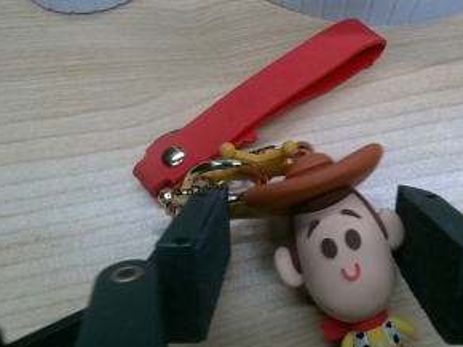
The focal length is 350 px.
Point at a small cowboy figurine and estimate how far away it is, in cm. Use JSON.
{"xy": [334, 259], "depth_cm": 7.7}
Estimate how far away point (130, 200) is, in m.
0.114
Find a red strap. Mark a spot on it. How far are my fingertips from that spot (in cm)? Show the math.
Where the fingertips would meet: pixel (311, 212), depth ~ 11.2 cm
Red strap: pixel (345, 47), depth ~ 12.9 cm
Forward = object depth - fingertip depth = 12.9 - 11.2 = 1.7 cm
Right of the fingertips ~ 1.5 cm
Down from the fingertips ~ -6.1 cm
Distance = sqrt(forward**2 + right**2 + down**2) = sqrt(1.7**2 + 1.5**2 + (-6.1)**2) = 6.5 cm
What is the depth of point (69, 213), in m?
0.111
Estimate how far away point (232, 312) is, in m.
0.099
